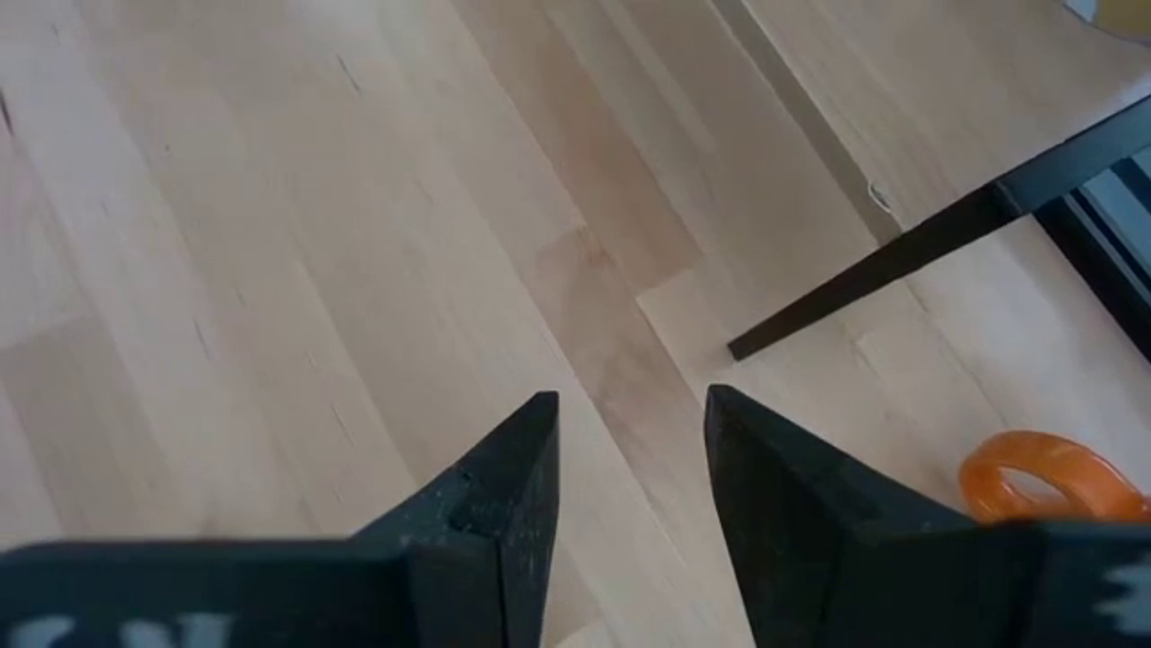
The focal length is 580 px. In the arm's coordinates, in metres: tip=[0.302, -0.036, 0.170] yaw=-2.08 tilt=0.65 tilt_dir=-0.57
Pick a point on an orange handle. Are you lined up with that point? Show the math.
Orange handle: pixel (1097, 495)
Where the gripper would land if lowered straight down: (582, 469)
Error right in the image ≈ 0.207 m
Error up in the image ≈ -0.013 m
Image right, in the arm's axes = (cos(yaw), sin(yaw)) = (cos(-2.08), sin(-2.08)) = (-0.487, -0.873)
Image up, in the arm's axes = (-sin(yaw), cos(yaw)) = (0.873, -0.487)
Move = error right × image right + error up × image up = 0.207 × (-0.487, -0.873) + (-0.013) × (0.873, -0.487) = (-0.112, -0.174) m
Target = tip + move = (0.302, -0.036) + (-0.112, -0.174) = (0.190, -0.210) m
Length of the move = √((-0.112)² + (-0.174)²) = 0.207 m
Lined up (within 0.02 m)? 0.207 ≥ 0.02, so no
